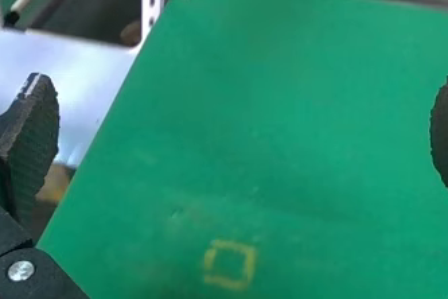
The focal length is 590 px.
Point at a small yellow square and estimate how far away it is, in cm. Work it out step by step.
Location: (225, 263)
Endpoints: (202, 258), (254, 271)
Apparent size = √((254 − 202)² + (271 − 258)²) = 54 px
True size ≈ 4.4 cm
Depth = focal length × true size / apparent size = 590 × 4.4 / 54 = 48.1 cm
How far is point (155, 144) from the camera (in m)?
0.570
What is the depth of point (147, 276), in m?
0.463
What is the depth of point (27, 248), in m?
0.092
